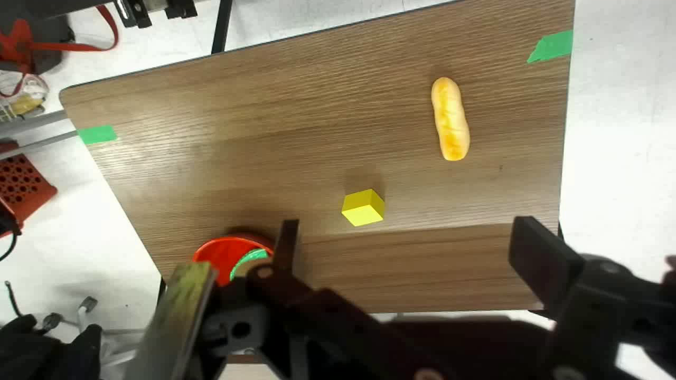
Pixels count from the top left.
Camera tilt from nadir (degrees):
33 degrees
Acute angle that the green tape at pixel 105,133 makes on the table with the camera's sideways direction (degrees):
12 degrees
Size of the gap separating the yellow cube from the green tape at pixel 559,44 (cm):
22.6 cm
